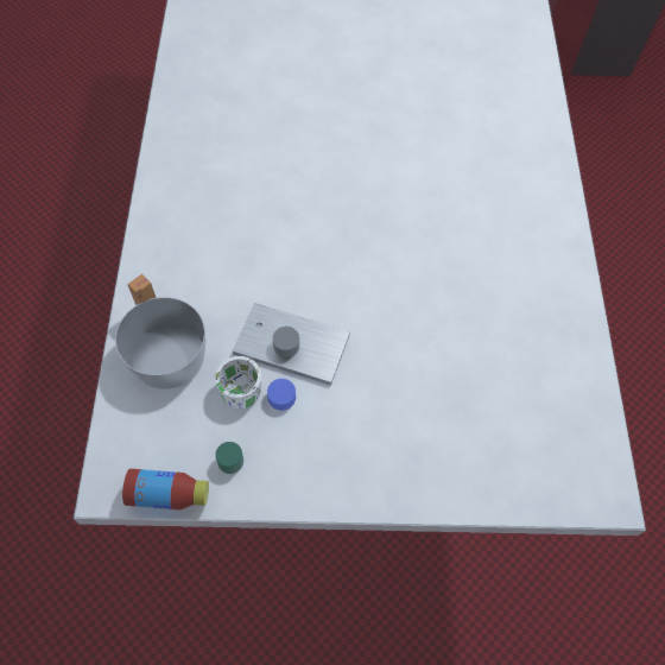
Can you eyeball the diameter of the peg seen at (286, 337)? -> 3.6 cm
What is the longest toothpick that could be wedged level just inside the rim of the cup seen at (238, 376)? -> 5.0 cm
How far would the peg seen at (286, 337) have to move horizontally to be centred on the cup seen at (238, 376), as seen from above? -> 8.6 cm
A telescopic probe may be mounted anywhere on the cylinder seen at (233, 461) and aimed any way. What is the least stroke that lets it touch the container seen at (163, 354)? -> 10.6 cm
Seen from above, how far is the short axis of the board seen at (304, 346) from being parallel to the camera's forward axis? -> 19°
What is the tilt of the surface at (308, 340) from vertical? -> 90°
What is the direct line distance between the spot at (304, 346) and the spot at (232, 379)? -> 10.8 cm
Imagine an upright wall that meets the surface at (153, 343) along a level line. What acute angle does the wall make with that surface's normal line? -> 0°
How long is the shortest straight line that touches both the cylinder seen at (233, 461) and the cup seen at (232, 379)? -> 5.4 cm
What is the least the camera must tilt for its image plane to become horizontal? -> 29°
